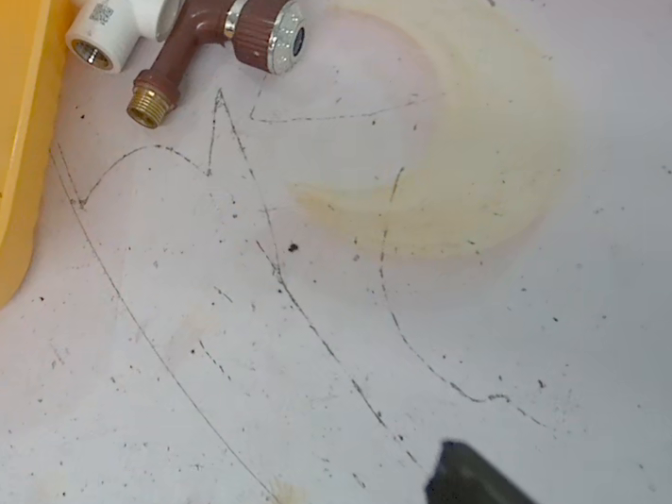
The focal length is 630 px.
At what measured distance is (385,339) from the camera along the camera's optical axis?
12.85 inches

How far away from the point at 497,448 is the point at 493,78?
0.167 metres

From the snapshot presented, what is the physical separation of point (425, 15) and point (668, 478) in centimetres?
21.9

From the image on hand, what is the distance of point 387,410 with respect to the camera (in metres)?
0.319

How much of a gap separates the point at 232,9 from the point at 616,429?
241 millimetres

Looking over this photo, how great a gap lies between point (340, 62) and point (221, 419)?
187 mm

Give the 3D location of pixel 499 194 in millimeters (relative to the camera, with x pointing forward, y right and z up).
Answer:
(350, 73, 29)

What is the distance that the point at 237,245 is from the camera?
33.2cm

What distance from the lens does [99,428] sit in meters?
0.302

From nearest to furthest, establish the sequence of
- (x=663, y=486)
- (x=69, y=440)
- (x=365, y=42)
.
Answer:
1. (x=69, y=440)
2. (x=663, y=486)
3. (x=365, y=42)

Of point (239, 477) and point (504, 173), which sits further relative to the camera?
point (504, 173)

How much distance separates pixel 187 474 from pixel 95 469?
1.68 inches

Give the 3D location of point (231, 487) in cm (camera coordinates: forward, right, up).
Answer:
(30.3, -4.9, -9.5)

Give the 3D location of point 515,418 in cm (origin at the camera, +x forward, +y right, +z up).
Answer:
(32.3, 6.7, -6.1)

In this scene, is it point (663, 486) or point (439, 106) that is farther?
point (439, 106)

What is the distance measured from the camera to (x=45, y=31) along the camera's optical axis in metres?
0.286

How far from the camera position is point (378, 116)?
356 mm

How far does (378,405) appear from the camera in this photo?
0.319 metres

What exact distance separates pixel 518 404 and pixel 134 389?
0.167m

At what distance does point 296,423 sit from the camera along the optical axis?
0.313 metres

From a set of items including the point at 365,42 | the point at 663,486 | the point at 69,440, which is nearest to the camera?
the point at 69,440

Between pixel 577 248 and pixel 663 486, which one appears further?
pixel 577 248

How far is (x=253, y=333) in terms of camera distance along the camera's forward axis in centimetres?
32.1
